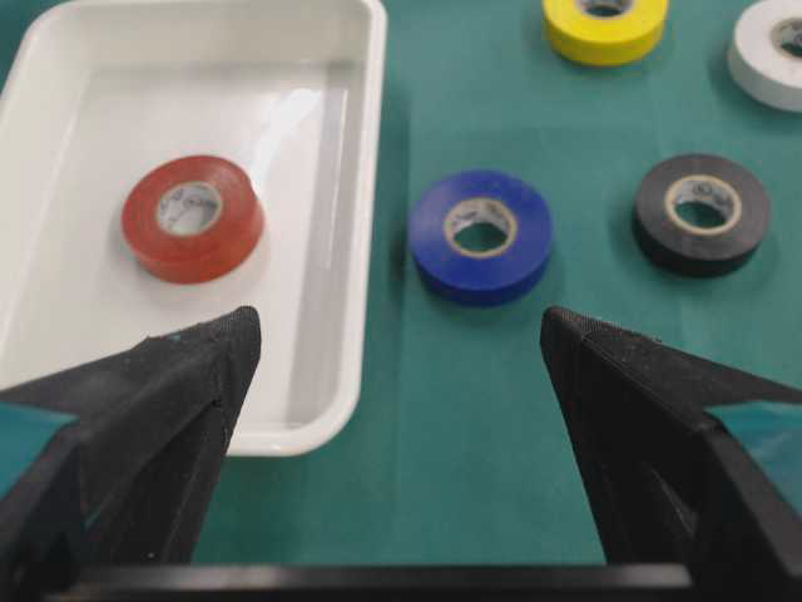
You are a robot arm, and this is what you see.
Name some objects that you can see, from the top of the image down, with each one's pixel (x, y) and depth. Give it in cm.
- yellow tape roll: [598, 33], 47.6 cm
- white tape roll: [765, 59], 45.4 cm
- white plastic tray: [98, 94], 51.4 cm
- black tape roll: [738, 198], 40.7 cm
- red tape roll: [191, 220], 44.7 cm
- blue tape roll: [503, 275], 39.8 cm

